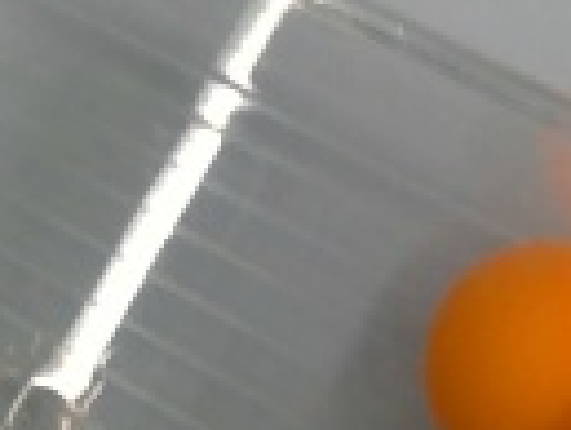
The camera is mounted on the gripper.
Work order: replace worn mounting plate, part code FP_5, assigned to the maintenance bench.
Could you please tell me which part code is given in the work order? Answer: FP_5
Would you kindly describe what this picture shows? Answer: It is a blurry close-up of a clear, ridged plastic surface with a bright streak of light on it, and a rounded orange object at the side.
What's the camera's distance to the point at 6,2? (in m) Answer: 0.206 meters
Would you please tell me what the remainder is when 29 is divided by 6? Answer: The remainder is 5.
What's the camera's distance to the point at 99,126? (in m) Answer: 0.198 meters
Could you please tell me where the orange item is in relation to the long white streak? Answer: The orange item is to the right of the long white streak.
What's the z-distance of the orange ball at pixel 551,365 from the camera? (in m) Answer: 0.134 meters
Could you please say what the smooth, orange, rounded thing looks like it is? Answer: It looks like an orange ball.
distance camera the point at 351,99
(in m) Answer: 0.189 meters
